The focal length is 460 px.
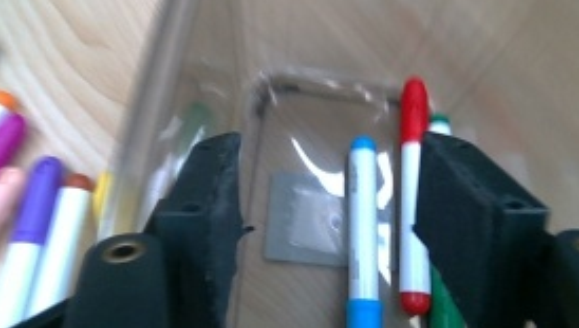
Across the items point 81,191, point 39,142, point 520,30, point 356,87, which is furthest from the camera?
point 356,87

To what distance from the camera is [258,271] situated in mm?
243

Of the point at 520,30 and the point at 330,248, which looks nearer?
the point at 520,30

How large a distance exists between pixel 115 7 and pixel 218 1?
15.5 cm

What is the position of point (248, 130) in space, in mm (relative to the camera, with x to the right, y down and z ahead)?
(-25, -21, 275)

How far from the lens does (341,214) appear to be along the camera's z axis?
259 mm

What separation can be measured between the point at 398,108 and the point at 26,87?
0.228 metres

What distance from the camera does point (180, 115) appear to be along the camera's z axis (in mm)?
140

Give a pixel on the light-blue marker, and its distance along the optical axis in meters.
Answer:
(362, 242), 0.236 meters

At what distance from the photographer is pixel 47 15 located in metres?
0.295

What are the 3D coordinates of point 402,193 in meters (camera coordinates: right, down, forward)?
(0.062, 0.016, 0.254)

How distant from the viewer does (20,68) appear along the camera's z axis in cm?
27.8

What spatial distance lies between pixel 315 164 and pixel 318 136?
0.018 meters

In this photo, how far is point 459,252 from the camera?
0.274ft

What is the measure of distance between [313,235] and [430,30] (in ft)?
0.437

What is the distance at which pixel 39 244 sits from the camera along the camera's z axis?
0.740 feet

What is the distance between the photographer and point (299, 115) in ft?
0.926

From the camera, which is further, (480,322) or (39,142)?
(39,142)

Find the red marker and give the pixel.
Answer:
(411, 185)

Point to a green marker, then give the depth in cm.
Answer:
[444,326], 22.6 cm
